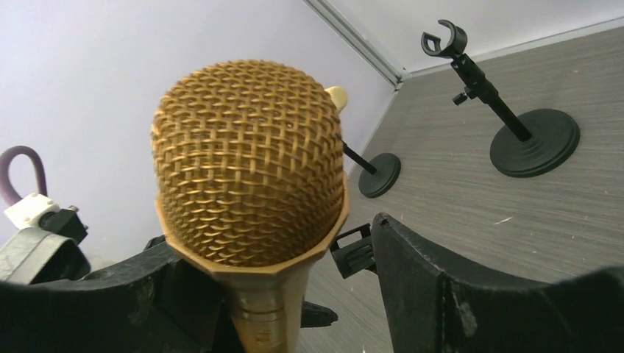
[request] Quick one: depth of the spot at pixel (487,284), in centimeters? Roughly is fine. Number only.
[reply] 6
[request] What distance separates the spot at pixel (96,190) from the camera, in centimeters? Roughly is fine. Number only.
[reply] 66
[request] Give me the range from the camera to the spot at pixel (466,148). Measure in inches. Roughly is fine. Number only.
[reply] 22
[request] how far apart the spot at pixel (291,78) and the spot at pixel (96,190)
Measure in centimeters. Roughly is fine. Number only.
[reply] 74
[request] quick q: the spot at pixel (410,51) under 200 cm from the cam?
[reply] yes
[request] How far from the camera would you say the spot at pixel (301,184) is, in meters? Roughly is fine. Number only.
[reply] 0.06
